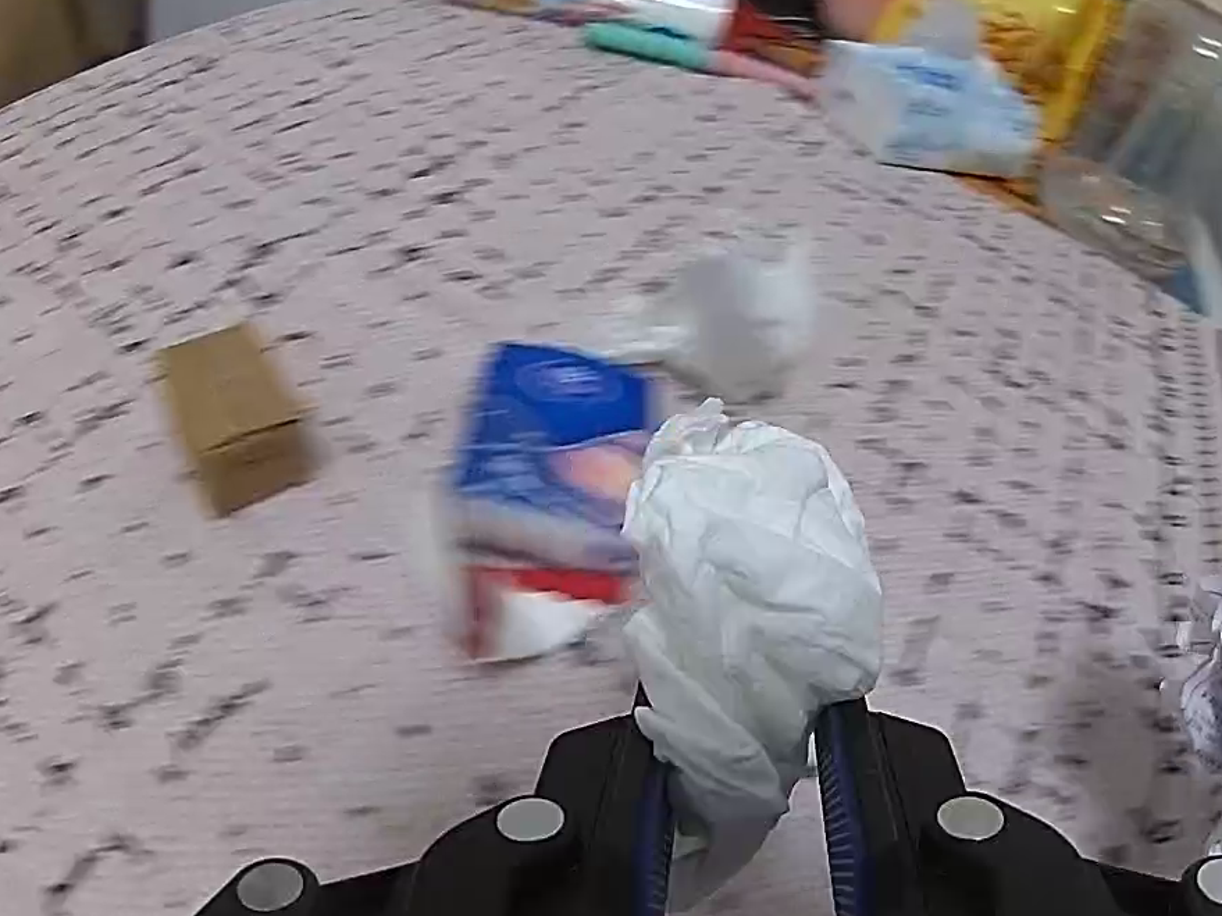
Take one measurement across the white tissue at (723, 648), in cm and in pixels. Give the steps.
True span ≈ 3.1 cm
Opposite edges: (635, 662), (880, 624)
Apparent span = √((880 - 635)² + (662 - 624)²) = 248 px
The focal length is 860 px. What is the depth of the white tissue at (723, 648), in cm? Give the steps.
Depth = focal length · true span / apparent span = 860 · 3.1 / 248 = 10.8 cm
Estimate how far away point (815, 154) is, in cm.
48.5
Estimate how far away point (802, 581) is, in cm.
10.0
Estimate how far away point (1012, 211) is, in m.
0.524
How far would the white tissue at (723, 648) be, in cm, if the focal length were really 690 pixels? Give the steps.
Depth = focal length · true span / apparent span = 690 · 3.1 / 248 = 8.6 cm
